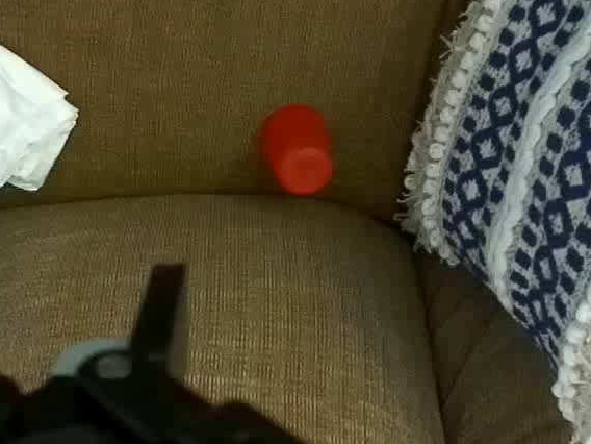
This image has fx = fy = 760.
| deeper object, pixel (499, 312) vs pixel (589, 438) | Pixel (499, 312) |
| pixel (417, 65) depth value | 82.4 cm |
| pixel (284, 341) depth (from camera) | 72.0 cm |
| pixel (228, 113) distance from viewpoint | 82.0 cm |
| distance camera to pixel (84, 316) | 73.4 cm |
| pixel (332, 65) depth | 80.9 cm |
